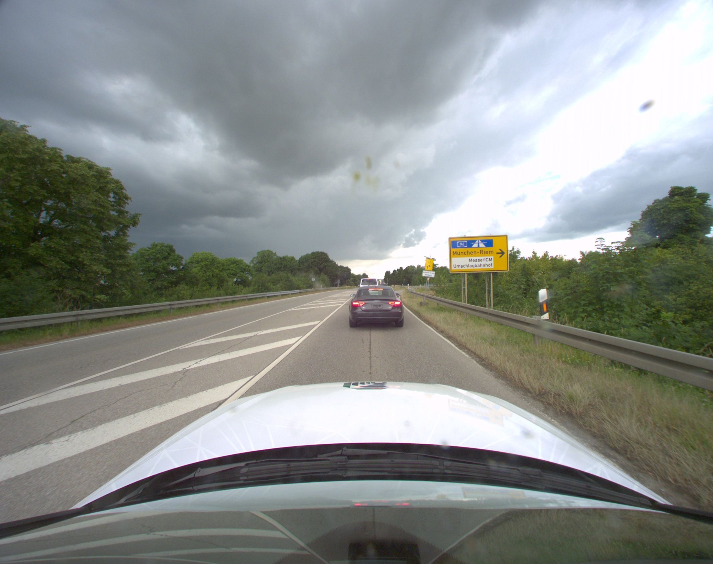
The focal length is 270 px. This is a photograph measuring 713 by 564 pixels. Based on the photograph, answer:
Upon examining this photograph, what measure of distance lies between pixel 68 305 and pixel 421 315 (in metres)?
15.2

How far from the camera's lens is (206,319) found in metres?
11.6

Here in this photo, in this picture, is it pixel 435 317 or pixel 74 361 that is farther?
pixel 435 317

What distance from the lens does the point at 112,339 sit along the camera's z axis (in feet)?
24.9

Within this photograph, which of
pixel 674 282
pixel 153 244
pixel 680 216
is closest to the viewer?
pixel 674 282

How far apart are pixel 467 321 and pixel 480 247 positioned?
388 centimetres

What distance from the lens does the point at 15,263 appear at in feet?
34.3

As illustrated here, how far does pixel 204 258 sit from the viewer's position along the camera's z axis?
53.1m

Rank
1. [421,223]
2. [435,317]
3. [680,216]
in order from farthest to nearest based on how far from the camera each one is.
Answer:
[680,216], [421,223], [435,317]

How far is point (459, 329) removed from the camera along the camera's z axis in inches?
290

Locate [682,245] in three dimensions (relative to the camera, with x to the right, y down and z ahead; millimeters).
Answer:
(18412, -1972, 15317)

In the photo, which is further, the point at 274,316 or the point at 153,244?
the point at 153,244

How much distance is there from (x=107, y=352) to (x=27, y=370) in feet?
4.18

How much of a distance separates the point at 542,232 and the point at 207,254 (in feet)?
191

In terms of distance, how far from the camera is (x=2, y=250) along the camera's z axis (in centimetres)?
1137

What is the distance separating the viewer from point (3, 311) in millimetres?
8359

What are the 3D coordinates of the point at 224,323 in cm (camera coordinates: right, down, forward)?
(-535, 166, 1040)

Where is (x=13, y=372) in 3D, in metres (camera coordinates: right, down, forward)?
(-6.19, 1.62, 4.75)

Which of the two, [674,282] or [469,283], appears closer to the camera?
[674,282]

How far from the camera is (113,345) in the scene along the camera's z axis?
22.2 feet

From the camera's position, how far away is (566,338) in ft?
14.0

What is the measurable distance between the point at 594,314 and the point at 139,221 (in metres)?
21.4

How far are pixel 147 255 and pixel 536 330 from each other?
49.8 m
